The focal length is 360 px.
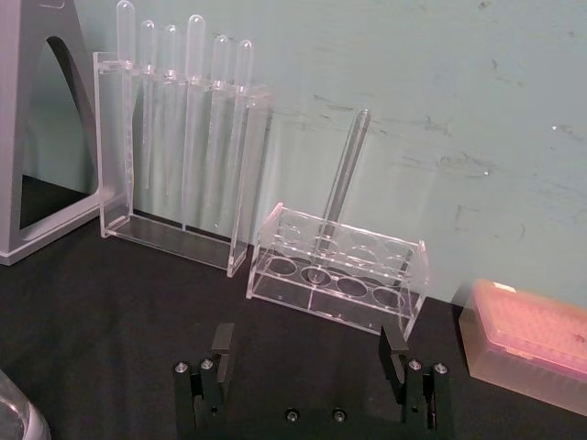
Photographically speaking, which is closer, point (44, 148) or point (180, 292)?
point (180, 292)

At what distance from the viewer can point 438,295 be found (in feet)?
1.344

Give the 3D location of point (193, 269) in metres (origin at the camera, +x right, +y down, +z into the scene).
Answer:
(-0.100, 0.050, 0.373)

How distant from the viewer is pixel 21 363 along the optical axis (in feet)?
0.801

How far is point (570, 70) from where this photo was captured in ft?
0.959

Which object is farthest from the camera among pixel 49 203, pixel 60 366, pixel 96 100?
pixel 49 203

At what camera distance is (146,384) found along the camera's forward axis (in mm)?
249

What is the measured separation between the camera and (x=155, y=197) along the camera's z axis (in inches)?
17.48

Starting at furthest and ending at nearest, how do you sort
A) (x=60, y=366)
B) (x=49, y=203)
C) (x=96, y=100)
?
1. (x=49, y=203)
2. (x=96, y=100)
3. (x=60, y=366)

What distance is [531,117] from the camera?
313 millimetres

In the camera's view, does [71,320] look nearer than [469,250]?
Yes

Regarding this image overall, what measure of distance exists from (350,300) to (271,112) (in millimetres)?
208

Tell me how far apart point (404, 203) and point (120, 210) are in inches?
12.32

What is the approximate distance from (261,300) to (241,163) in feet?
0.438

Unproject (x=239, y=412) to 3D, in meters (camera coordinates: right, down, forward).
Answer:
(-0.035, 0.132, 0.246)

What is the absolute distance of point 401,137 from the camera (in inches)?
13.66

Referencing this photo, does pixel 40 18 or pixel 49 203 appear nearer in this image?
pixel 40 18

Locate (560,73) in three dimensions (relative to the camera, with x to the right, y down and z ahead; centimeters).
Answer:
(22.2, -12.1, 29.5)

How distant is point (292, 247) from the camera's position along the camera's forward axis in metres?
0.400

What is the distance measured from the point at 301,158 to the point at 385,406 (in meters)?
0.242

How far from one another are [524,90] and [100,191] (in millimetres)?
409

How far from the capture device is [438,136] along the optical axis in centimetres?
33.8

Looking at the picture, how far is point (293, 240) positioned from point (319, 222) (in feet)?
0.122
